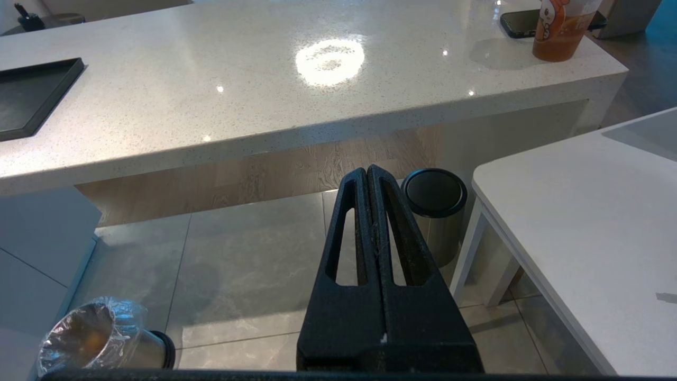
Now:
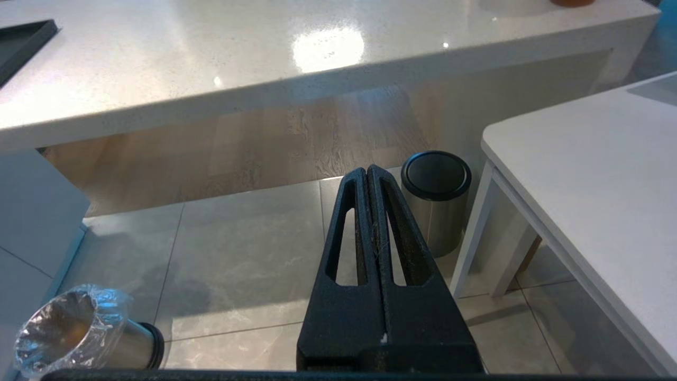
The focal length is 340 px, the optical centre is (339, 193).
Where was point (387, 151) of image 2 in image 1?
[388, 162]
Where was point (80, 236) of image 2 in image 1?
[92, 246]
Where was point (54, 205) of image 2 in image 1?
[69, 217]
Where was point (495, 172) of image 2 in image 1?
[483, 207]
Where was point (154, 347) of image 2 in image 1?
[166, 354]
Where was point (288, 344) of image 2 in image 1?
[292, 349]
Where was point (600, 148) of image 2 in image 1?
[575, 190]
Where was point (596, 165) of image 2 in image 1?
[571, 207]
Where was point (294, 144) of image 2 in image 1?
[297, 156]
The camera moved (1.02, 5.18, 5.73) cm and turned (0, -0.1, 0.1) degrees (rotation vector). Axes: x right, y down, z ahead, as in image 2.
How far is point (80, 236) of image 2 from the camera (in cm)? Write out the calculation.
Match in image 1: (92, 246)
Lens distortion: small
With the camera's turn undone = (92, 246) rotated by (0, 0.1, -0.1) degrees = (93, 246)
Disparity in x = 93 - 80 = 13 px
Pixels from centre = 93 - 339 = -246 px
Depth = (focal length * move right - pixels from centre * move ahead) / disparity = (340 * 1.02 - (-246) * 5.73) / 13 = (346.8 - (-1409.58)) / 13 = 1756.38 / 13 = 135.1 cm
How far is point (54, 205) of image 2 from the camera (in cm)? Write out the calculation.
Match in image 1: (69, 217)
Lens distortion: small
With the camera's turn undone = (69, 217) rotated by (0, 0.1, -0.1) degrees = (70, 217)
Disparity in x = 70 - 54 = 16 px
Pixels from centre = 70 - 339 = -269 px
Depth = (focal length * move right - pixels from centre * move ahead) / disparity = (340 * 1.02 - (-269) * 5.73) / 16 = (346.8 - (-1541.37)) / 16 = 1888.17 / 16 = 118.0 cm
